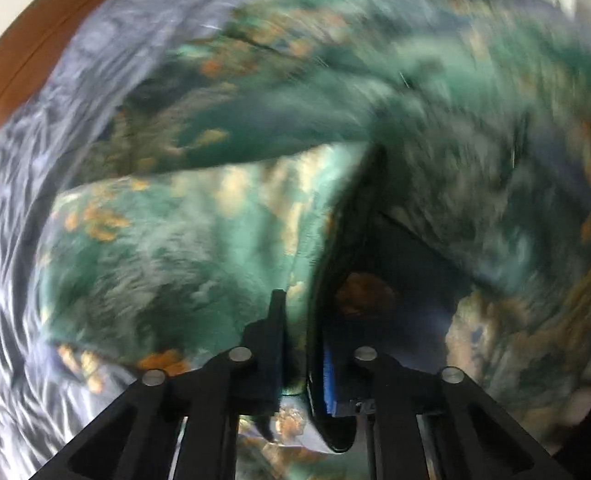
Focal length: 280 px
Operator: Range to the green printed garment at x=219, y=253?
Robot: 15.0 cm.
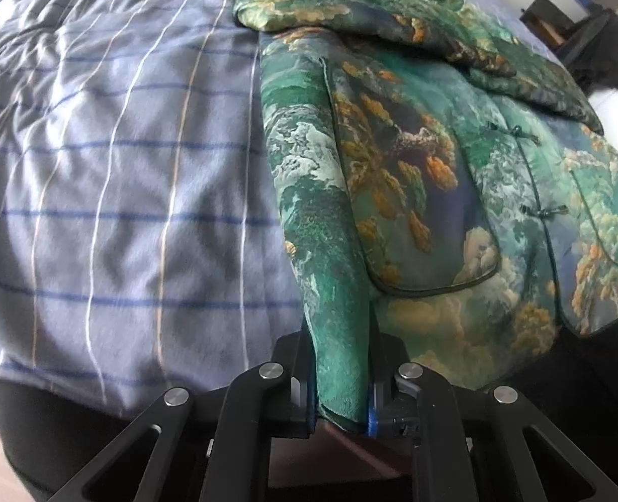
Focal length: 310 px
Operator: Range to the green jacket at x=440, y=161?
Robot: 20.6 cm.
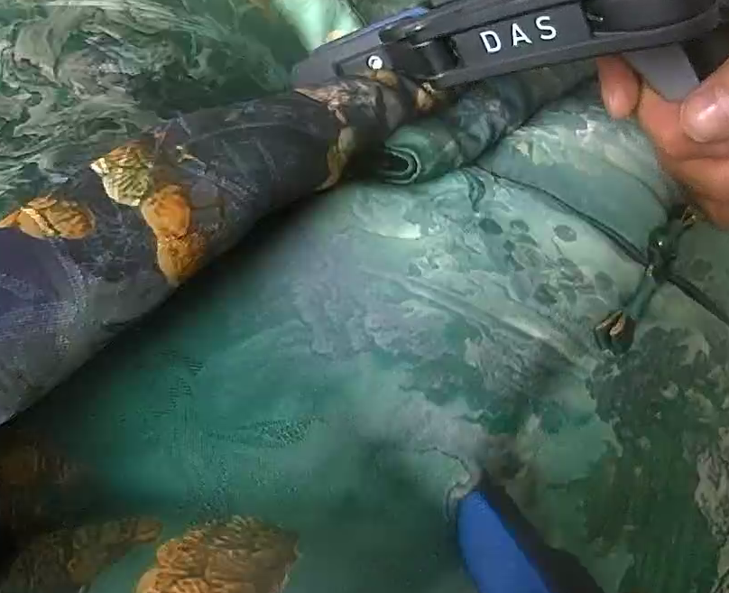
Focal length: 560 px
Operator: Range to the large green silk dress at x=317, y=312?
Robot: 11.2 cm.
